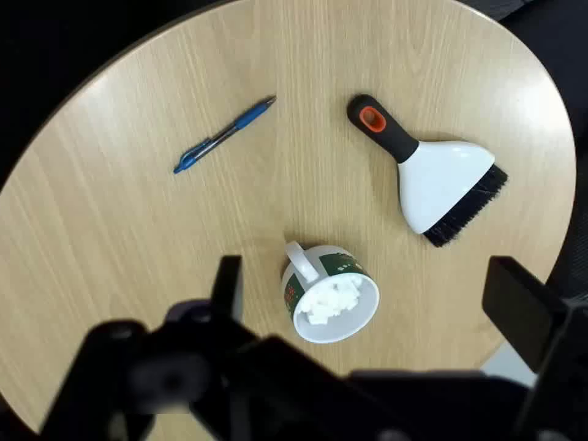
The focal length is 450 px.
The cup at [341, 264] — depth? Measured from the camera, the cup at [341, 264] is 57.4 cm away.
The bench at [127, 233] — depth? Measured from the camera, the bench at [127, 233] is 53.5 cm away.
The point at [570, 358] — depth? Measured from the camera, the point at [570, 358] is 9.4 cm away.
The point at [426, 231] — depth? Measured from the camera, the point at [426, 231] is 66.7 cm away.
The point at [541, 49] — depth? Measured from the camera, the point at [541, 49] is 91.3 cm away.
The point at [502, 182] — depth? Measured from the camera, the point at [502, 182] is 65.6 cm away.
